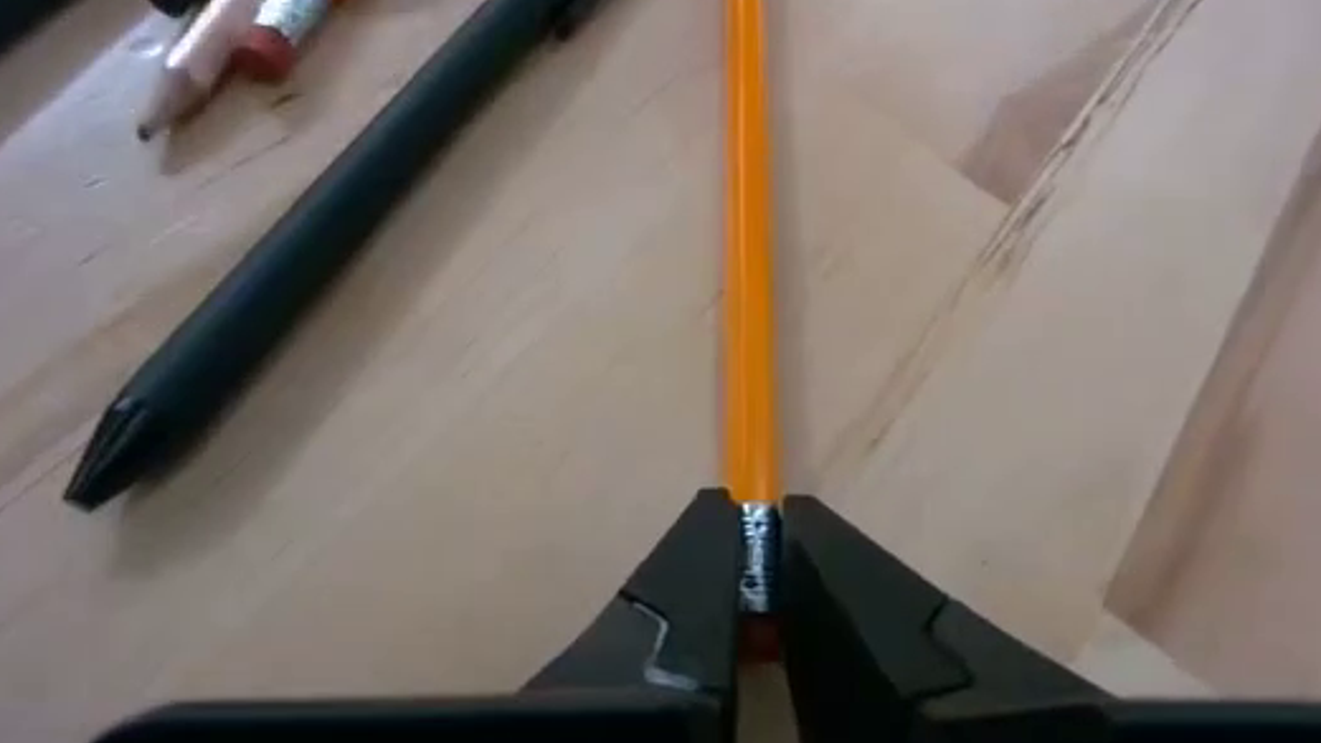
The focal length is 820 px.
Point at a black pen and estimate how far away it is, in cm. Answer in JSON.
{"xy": [199, 371], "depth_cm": 10.1}
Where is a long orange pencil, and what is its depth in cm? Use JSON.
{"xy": [751, 315], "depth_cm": 12.0}
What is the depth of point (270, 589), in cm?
9.6
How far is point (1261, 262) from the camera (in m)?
0.152
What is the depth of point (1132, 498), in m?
0.126
